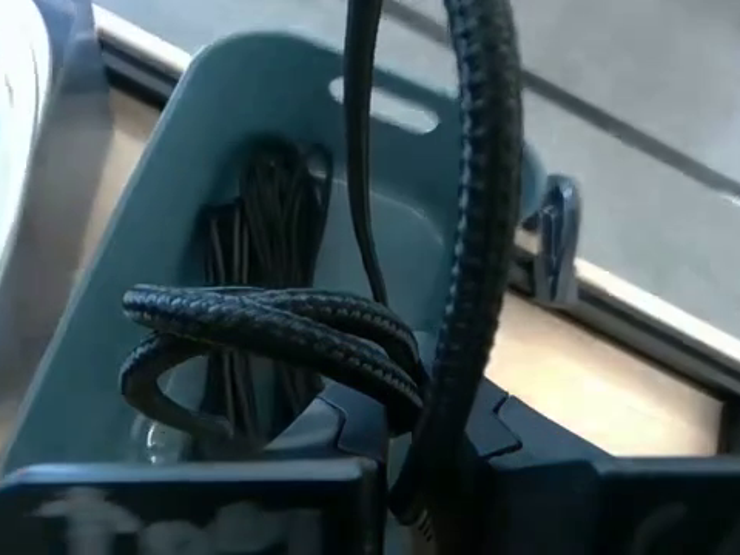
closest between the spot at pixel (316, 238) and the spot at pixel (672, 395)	the spot at pixel (316, 238)
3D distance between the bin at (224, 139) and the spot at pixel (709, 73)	2093 mm
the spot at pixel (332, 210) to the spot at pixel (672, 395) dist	223 mm
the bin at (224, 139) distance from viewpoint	223 mm
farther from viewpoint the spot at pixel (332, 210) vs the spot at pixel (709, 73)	the spot at pixel (709, 73)
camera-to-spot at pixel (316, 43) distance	196 mm
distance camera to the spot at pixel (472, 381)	60 mm
